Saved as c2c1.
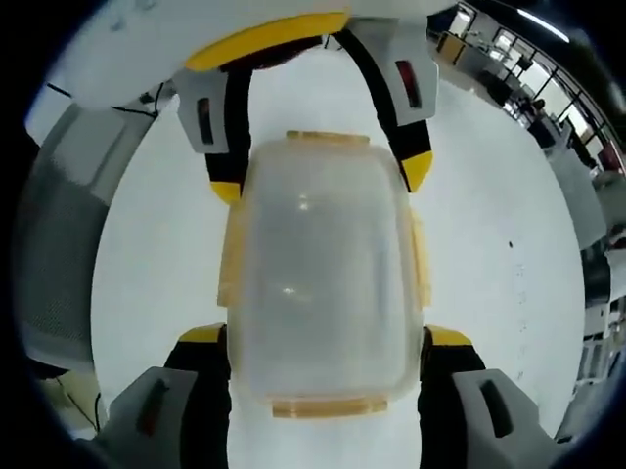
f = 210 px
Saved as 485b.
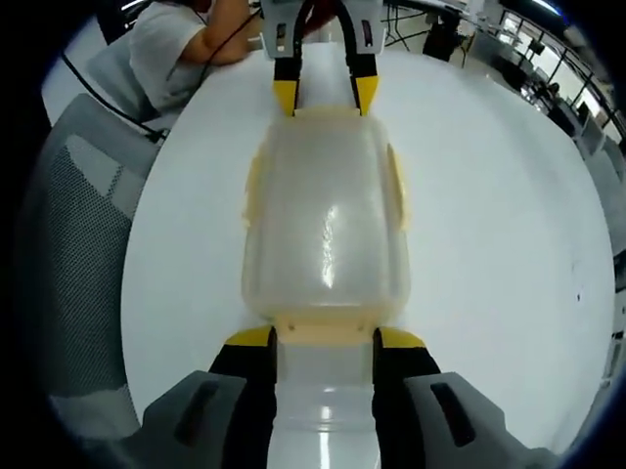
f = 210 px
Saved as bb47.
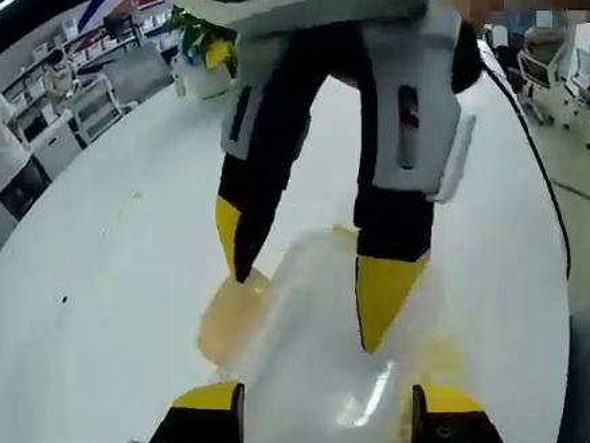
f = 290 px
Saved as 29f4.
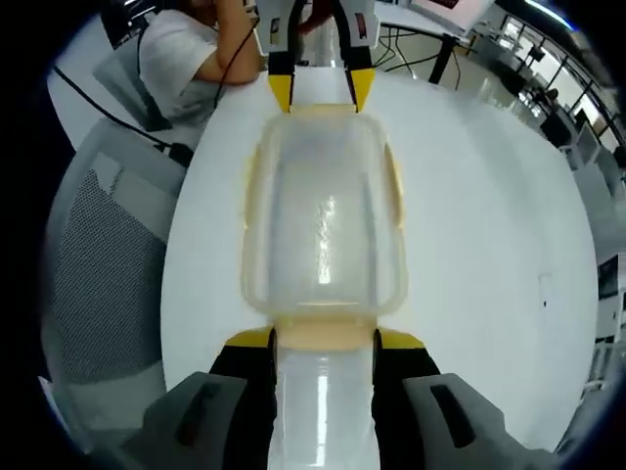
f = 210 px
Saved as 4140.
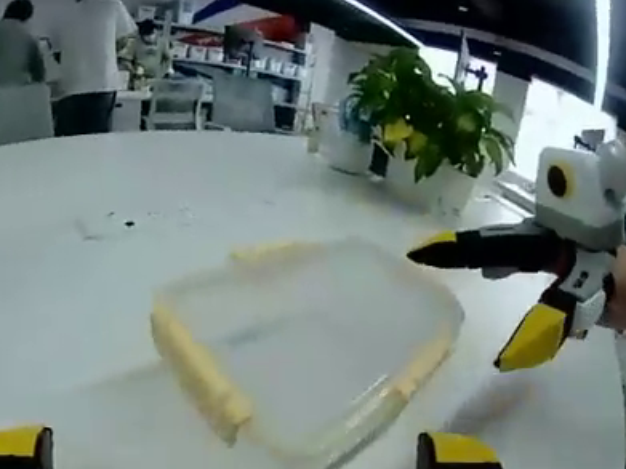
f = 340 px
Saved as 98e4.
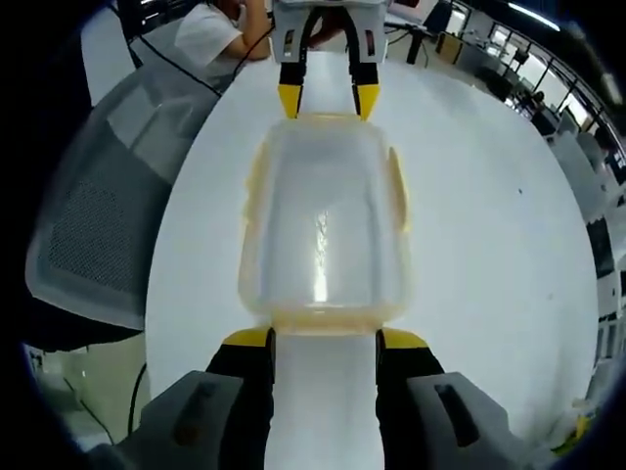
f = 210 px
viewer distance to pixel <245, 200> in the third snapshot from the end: 0.234 metres
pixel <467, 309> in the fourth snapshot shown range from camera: 0.194 metres
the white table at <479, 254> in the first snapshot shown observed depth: 0.203 metres
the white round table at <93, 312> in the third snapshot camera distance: 0.287 metres
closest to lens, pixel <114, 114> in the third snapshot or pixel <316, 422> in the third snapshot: Pixel <316, 422> in the third snapshot
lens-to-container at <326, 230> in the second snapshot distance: 0.138 metres
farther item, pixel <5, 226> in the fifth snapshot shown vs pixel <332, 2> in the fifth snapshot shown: Pixel <332, 2> in the fifth snapshot shown
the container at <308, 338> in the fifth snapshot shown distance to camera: 0.249 metres
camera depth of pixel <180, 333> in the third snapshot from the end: 0.188 metres
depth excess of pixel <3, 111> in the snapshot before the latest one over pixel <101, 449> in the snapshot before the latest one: 0.601 metres
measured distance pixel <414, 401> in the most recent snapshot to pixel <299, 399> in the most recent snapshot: 0.153 metres
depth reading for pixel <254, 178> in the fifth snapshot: 0.601 metres
